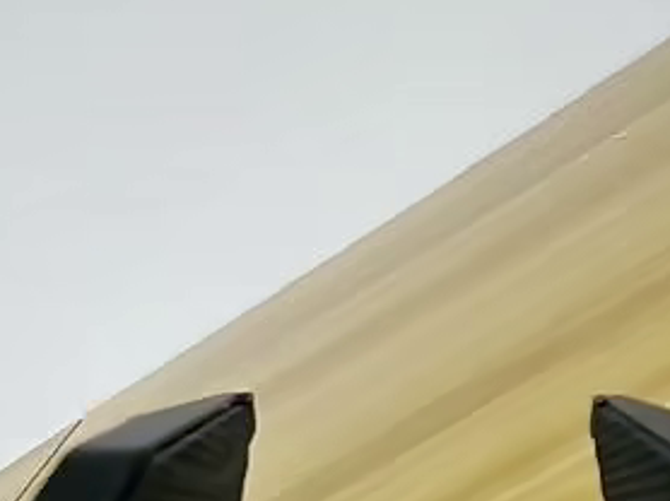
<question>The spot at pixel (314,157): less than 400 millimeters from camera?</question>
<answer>nope</answer>
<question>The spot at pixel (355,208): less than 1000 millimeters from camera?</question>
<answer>yep</answer>
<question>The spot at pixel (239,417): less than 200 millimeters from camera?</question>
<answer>yep</answer>
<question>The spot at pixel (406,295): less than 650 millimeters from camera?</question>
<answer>yep</answer>
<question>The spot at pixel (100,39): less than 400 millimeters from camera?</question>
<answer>nope</answer>
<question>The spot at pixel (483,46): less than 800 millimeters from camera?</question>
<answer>yep</answer>
